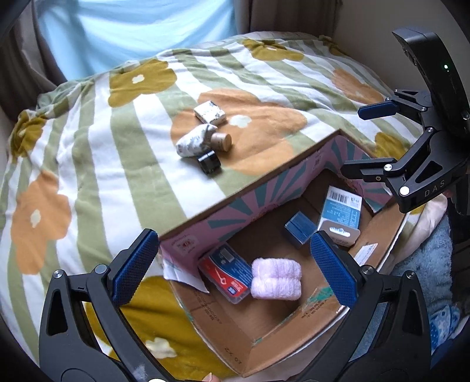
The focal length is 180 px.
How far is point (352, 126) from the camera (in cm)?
37.1
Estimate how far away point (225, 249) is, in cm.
23.4
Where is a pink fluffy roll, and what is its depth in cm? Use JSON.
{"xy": [276, 274], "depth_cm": 19.7}
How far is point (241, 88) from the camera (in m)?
0.450
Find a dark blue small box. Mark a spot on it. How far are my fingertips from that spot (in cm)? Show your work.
Where the fingertips would meet: pixel (237, 235), depth ≈ 13.1 cm
Dark blue small box: pixel (300, 229), depth ≈ 23.7 cm
Ahead = object depth − fingertip depth = 23.7 − 13.1 = 10.6 cm
Right of the fingertips ≈ 8.7 cm
Down from the fingertips ≈ 2.3 cm
Straight-line distance = √(ahead² + right² + down²) = √(10.6² + 8.7² + 2.3²) = 13.9 cm
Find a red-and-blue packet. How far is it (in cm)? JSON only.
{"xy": [228, 273], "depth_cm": 21.8}
